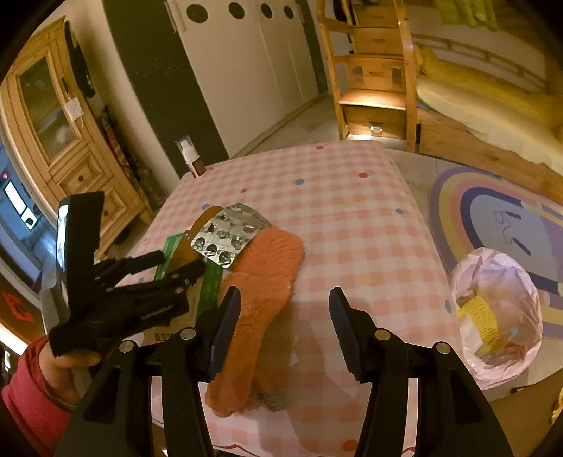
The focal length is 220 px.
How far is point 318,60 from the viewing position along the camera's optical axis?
180.4cm

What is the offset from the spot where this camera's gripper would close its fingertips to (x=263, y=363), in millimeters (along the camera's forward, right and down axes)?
(36, -19, 71)

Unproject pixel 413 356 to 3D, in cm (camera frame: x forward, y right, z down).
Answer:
(6.5, 5.1, 4.6)

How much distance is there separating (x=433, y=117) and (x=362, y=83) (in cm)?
60.4

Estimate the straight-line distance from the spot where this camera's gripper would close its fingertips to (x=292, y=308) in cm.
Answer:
7.2

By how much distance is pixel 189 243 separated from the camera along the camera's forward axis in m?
0.235

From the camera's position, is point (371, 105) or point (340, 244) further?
point (371, 105)

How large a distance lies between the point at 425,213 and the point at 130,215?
4.788 ft

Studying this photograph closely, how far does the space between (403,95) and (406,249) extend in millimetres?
1392

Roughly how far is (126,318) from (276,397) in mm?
129

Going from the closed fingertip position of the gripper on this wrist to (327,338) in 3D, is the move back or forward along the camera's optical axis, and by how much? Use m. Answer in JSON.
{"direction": "forward", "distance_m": 0.039}

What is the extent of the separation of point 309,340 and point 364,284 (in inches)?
2.87

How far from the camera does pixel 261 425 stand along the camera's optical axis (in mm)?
127

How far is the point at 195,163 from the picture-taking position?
1.349 feet

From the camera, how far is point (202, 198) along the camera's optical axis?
36.9cm

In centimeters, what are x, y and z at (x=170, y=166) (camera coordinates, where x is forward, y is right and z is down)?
(100.7, -61.3, -39.5)

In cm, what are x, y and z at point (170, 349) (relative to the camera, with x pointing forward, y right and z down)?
(6.4, -4.2, 4.0)

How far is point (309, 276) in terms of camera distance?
0.702ft

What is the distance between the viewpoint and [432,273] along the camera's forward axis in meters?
0.183

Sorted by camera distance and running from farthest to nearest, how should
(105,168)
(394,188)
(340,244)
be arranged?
(105,168) > (394,188) > (340,244)

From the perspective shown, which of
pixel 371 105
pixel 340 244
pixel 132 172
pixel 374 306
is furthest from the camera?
pixel 132 172

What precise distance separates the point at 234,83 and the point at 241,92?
0.093 metres

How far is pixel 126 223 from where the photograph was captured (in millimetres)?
978

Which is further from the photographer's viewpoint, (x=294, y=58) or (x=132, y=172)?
(x=294, y=58)

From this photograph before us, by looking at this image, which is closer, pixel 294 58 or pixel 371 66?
pixel 371 66

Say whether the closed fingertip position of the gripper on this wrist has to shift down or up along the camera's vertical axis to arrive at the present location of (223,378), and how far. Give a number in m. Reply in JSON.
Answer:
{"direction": "down", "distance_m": 0.062}

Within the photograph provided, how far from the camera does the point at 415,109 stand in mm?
833
